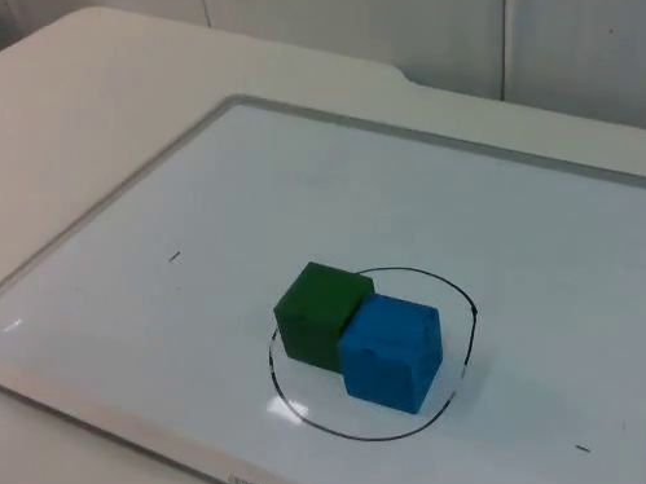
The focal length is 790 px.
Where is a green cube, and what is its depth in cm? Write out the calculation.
Location: (323, 308)
Endpoints: (298, 359), (337, 269)
Size in the image = √((337 − 298)² + (359 − 269)²) = 98 px
True size ≈ 6.6 cm
Distance = focal length × true size ÷ size in the image = 790 × 6.6 ÷ 98 = 53.2 cm
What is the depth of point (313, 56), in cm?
89.0
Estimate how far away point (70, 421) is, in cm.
52.1
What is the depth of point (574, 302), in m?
0.567
